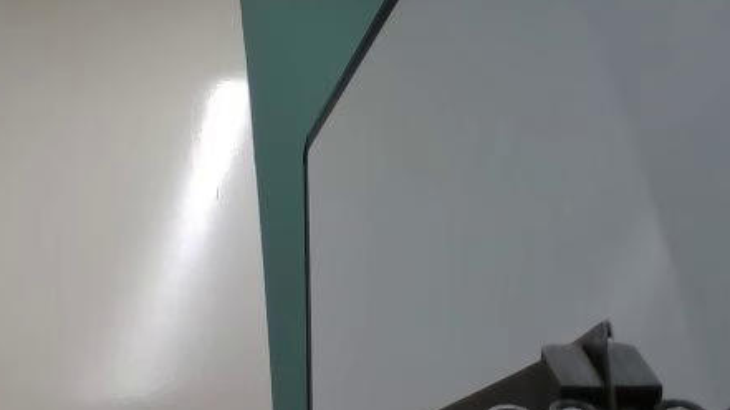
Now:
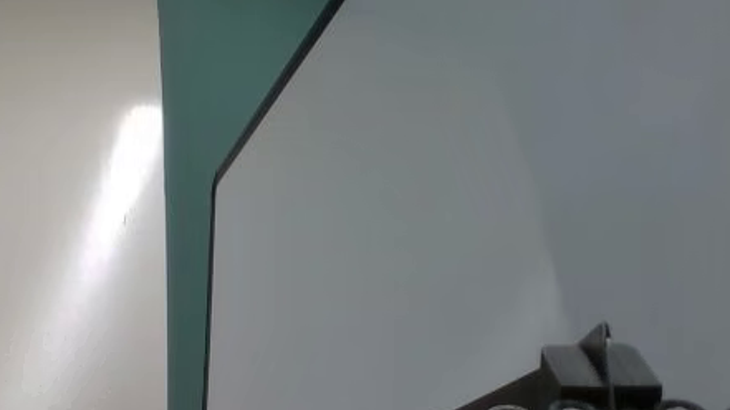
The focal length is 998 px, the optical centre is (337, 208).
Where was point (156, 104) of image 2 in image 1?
[242, 78]
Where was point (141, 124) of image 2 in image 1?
[228, 98]
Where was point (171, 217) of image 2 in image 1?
[262, 188]
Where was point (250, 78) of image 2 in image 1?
[334, 44]
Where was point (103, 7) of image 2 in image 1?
out of view
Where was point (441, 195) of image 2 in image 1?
[551, 137]
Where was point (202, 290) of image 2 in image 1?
[298, 259]
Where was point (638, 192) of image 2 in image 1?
out of view
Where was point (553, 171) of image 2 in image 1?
[680, 97]
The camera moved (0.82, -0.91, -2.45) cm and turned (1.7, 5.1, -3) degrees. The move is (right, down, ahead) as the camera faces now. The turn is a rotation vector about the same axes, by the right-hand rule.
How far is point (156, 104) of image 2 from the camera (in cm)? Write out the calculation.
In image 1: (242, 78)
Lens distortion: small
With the camera's turn undone = (242, 78) rotated by (-1.7, -5.1, 3) degrees = (158, 99)
Parallax in y = 99 - 104 = -5 px, too small to triangulate
Depth by eye ≈ 184.8 cm
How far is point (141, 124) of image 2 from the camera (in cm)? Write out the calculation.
In image 1: (228, 98)
Lens distortion: small
With the camera's turn undone = (228, 98) rotated by (-1.7, -5.1, 3) degrees = (143, 119)
Parallax in y = 119 - 124 = -5 px, too small to triangulate
Depth by eye ≈ 180.5 cm
